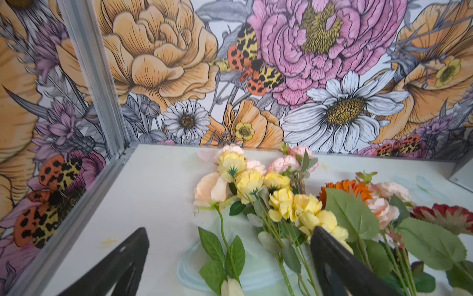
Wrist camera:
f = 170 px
Question: Report the horizontal and vertical correction that brings the gripper in line with the green stem @ column 234, row 268. Give it in centimetres. Answer in JSON. Positive means left and down.
Answer: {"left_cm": -0.4, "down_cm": 16.8}

Question: How far does the camera sit from the green stem @ column 234, row 268, in centimetres? Answer in JSON.
Answer: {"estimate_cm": 23.6}

Question: The orange flower @ column 362, row 191 is on the left or the right of the end effector? Answer in JSON.
Answer: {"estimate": "right"}

